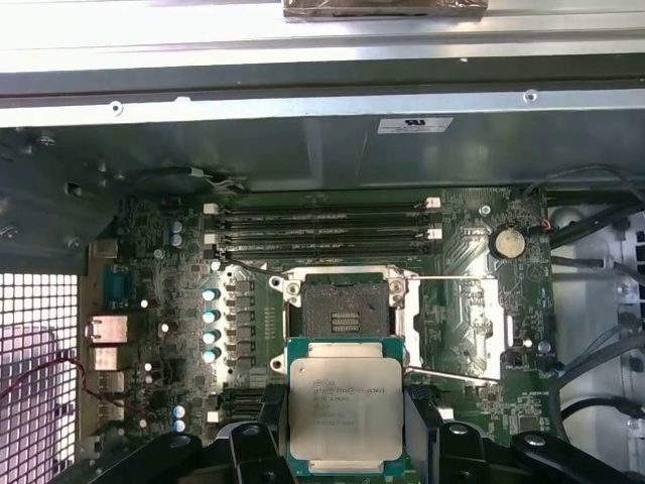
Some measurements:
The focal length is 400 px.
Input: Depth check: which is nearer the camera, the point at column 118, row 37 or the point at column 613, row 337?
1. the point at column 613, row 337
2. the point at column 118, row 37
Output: 2
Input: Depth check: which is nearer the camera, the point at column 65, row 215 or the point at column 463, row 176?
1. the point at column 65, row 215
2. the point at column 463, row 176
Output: 1
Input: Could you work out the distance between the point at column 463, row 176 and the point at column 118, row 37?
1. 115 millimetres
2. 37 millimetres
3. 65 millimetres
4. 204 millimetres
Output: 4
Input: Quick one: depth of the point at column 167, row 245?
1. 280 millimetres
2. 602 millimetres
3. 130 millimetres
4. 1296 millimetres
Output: 1
